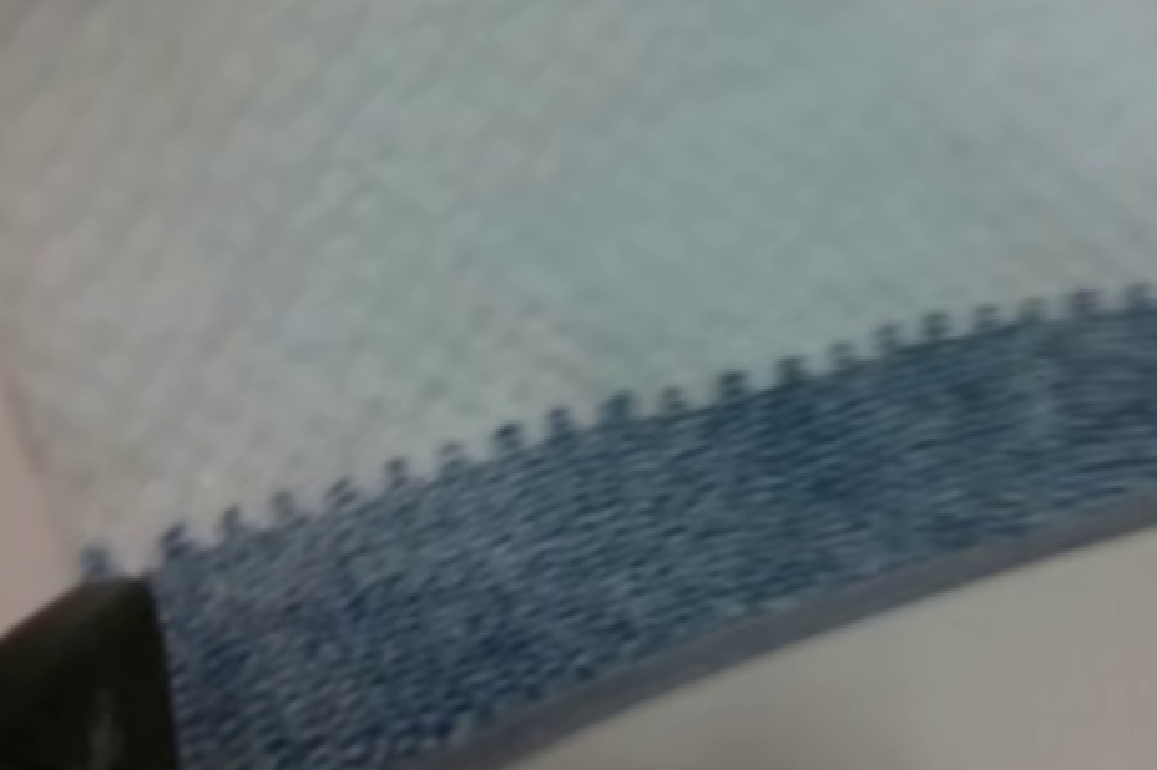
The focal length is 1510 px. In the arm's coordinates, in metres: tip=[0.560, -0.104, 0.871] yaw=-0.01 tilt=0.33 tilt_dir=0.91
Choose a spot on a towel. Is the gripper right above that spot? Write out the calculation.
Towel: at (672, 175)
Spot straight below the gripper: (569, 381)
Gap right in the image ≈ 0.015 m
Gap up in the image ≈ 0.031 m
Image right, in the arm's axes = (cos(yaw), sin(yaw)) = (cos(-0.01), sin(-0.01)) = (1.000, -0.010)
Image up, in the arm's axes = (-sin(yaw), cos(yaw)) = (0.010, 1.000)
Move = gap right × image right + gap up × image up = 0.015 × (1.000, -0.010) + 0.031 × (0.010, 1.000) = (0.015, 0.031) m
New position = tip + move = (0.560, -0.104) + (0.015, 0.031) = (0.575, -0.073) m
Distance to move = √(0.015² + 0.031²) = 0.034 m
Lined up (within 0.02 m)? 0.034 ≥ 0.02, so no
